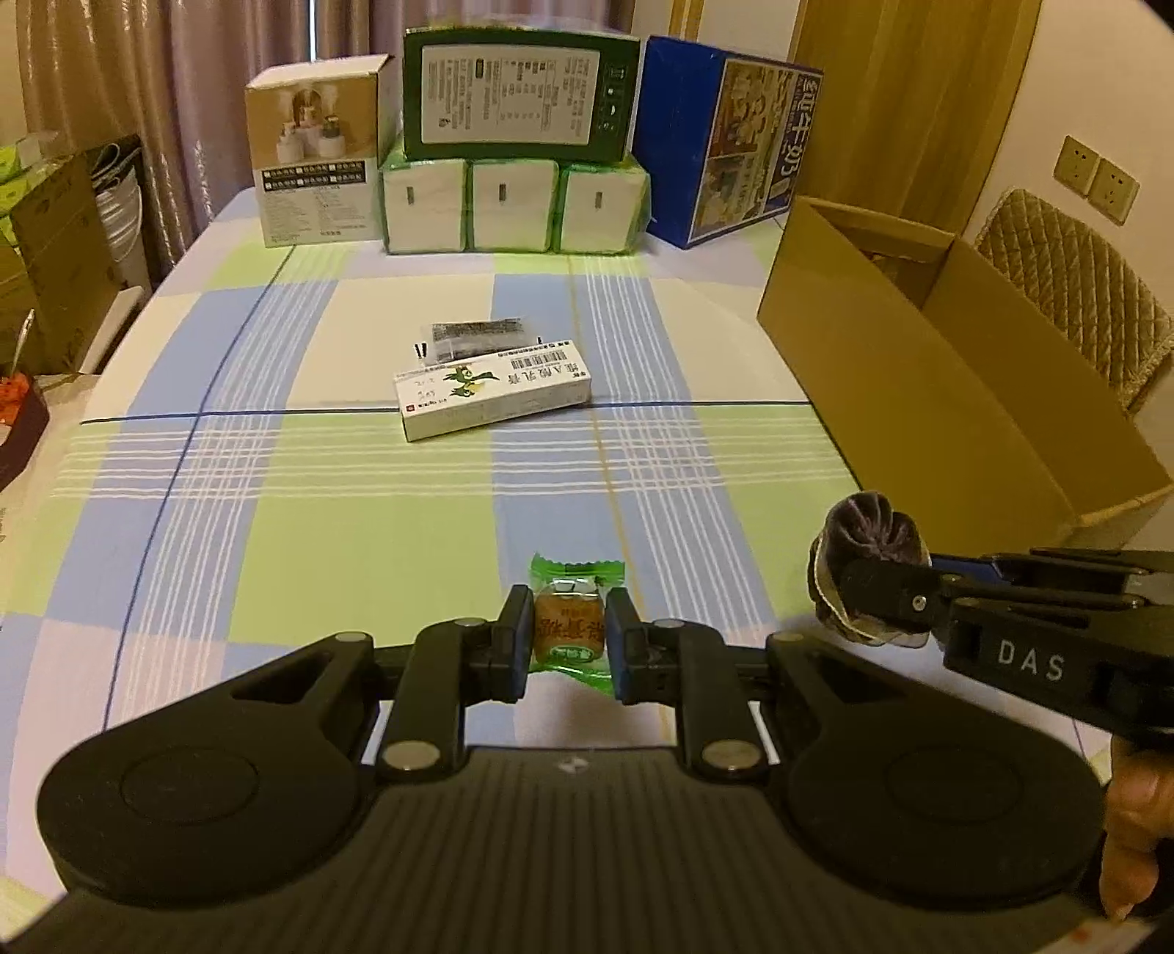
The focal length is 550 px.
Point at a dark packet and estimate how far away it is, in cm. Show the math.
Location: (477, 335)
Opposite edges: (425, 345), (524, 329)
Size in the image = sqrt((524 - 425)^2 + (345 - 329)^2) = 100 px
Actual size ≈ 7.3 cm
Depth = focal length * actual size / size in the image = 550 * 7.3 / 100 = 40.1 cm
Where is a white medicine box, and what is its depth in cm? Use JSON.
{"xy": [493, 390], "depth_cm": 34.6}
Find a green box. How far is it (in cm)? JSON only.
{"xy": [517, 96], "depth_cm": 39.7}
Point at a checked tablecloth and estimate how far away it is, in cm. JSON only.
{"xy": [308, 514], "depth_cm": 29.7}
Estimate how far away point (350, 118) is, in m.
0.41
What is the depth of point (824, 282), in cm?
37.0
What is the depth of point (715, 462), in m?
0.36
